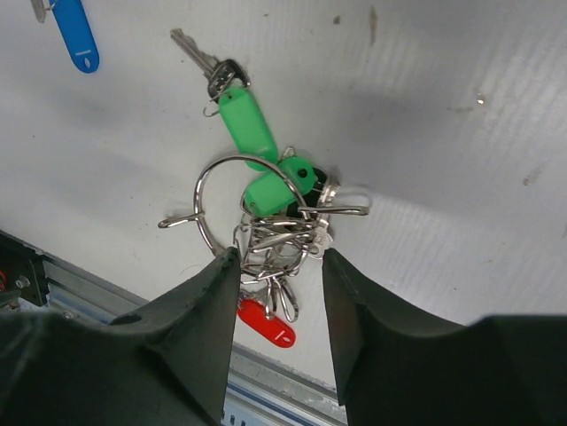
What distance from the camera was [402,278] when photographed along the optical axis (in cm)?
19.8

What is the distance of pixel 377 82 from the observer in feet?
0.529

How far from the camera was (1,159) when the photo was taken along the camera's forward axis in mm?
295

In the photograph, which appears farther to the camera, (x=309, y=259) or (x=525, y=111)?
(x=309, y=259)

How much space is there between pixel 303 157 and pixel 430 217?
0.243ft

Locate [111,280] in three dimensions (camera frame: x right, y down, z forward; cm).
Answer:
(-15.5, 5.8, 30.7)

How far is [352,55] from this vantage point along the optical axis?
161mm

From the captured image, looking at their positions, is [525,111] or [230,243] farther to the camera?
[230,243]

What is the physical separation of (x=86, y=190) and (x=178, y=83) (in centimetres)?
13.0

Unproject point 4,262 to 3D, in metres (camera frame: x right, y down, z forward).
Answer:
(-0.287, 0.048, 0.350)

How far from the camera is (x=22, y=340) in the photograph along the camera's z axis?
33 millimetres

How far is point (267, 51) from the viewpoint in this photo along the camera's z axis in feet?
0.571

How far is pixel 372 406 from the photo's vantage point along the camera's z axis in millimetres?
72

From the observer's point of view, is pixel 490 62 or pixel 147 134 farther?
pixel 147 134

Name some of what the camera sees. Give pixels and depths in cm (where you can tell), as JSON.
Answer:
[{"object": "ring", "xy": [198, 209]}, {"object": "red tag", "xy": [264, 324], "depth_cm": 25.0}]

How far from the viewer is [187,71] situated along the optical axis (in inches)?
7.69

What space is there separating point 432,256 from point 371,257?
0.033 meters

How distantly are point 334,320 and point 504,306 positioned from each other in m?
0.123
